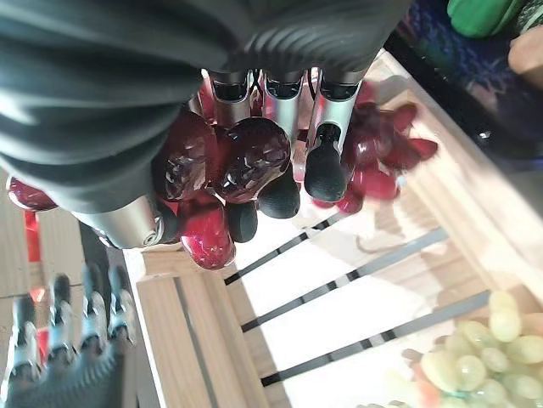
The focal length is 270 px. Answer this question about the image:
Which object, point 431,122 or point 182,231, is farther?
point 431,122

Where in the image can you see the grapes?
(247, 156)

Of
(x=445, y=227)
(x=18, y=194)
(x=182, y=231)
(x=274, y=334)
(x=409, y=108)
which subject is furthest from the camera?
(x=274, y=334)

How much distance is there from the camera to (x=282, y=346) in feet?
1.255

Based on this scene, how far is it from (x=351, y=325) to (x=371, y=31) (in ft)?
1.116

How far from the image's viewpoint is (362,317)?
334 millimetres

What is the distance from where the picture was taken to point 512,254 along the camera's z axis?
22.1 cm

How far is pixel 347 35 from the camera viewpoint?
66 millimetres

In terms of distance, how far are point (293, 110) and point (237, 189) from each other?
0.166ft

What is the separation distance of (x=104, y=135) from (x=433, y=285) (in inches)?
13.84

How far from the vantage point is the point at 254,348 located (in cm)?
40.1

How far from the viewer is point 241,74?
91mm

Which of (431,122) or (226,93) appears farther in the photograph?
(431,122)

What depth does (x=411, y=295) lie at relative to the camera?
31.1 cm

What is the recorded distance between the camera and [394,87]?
0.727 ft

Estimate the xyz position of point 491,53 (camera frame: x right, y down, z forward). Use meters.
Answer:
(0.270, -0.187, 0.306)

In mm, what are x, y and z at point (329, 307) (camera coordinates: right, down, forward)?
(95, 120, 355)

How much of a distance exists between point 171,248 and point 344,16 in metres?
0.343
